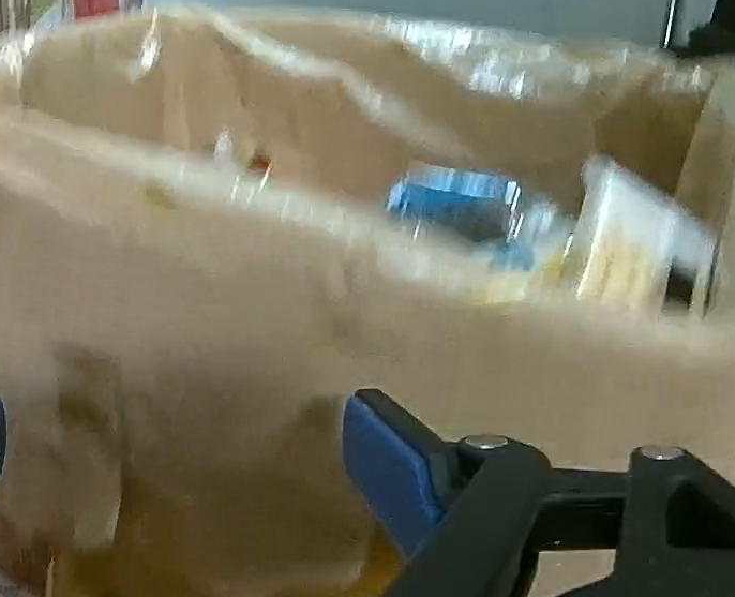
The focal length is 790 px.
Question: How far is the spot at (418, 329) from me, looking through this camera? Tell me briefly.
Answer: I'd say 17.1 centimeters.

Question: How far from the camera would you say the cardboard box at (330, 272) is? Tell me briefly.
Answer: That's 17.3 centimeters.

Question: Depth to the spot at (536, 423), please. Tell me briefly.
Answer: Around 16.9 centimeters.

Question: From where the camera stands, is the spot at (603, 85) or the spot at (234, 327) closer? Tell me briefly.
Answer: The spot at (234, 327).

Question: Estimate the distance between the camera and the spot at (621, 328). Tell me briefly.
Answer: It's about 15.3 centimeters away.

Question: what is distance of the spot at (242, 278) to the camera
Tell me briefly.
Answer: About 18.3 centimeters from the camera.

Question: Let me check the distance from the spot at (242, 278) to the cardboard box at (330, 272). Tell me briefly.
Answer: About 2.3 centimeters.

